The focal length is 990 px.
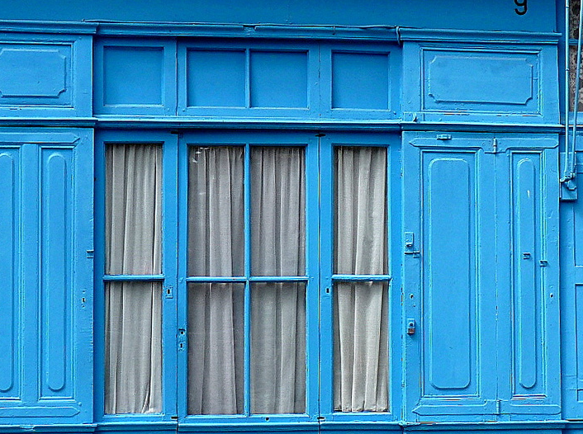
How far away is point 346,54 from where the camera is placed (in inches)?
245

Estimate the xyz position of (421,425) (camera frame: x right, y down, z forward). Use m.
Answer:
(0.80, 1.28, 6.09)

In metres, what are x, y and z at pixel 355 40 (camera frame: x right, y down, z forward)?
(0.40, -1.10, 6.17)

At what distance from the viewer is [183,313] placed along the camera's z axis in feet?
19.8

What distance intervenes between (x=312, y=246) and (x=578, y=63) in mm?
2020

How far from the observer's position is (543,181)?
626cm

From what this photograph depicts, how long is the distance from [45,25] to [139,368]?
2150mm

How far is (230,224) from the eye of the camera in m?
6.15

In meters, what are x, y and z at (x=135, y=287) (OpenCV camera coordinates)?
(-0.96, 0.44, 6.06)

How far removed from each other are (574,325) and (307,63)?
7.71 ft

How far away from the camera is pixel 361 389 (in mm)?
6192

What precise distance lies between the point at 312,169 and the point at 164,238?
1015 millimetres

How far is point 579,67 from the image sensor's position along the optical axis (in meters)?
6.26

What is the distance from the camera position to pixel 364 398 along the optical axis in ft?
20.3

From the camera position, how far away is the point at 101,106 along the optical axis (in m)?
5.98

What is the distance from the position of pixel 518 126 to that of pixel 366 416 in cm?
204

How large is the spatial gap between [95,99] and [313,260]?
167 cm

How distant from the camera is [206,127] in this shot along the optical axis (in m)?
6.06
